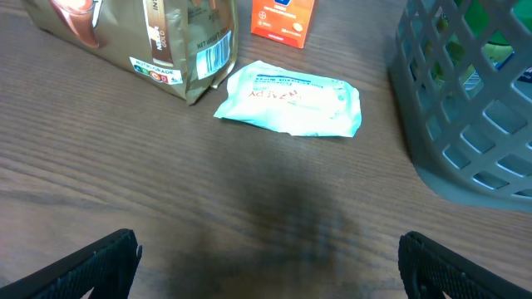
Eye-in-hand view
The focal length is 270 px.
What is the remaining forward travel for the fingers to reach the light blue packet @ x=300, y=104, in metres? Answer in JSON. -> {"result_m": 0.157}
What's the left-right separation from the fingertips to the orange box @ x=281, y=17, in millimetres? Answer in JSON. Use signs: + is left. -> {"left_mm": -15}
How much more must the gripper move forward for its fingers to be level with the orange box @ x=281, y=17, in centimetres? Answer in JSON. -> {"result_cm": 26.6}
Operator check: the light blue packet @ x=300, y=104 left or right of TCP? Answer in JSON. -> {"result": "right"}
